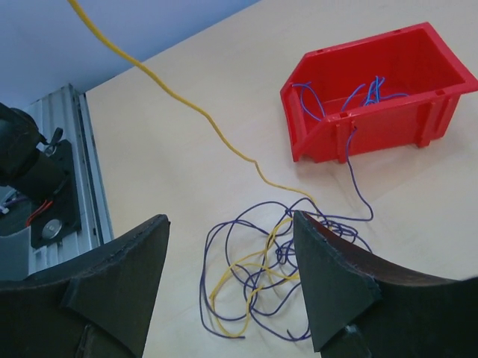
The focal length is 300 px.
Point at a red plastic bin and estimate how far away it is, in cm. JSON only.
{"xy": [419, 66], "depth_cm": 33.9}
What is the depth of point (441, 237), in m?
0.27
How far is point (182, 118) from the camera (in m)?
0.47
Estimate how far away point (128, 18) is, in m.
0.60
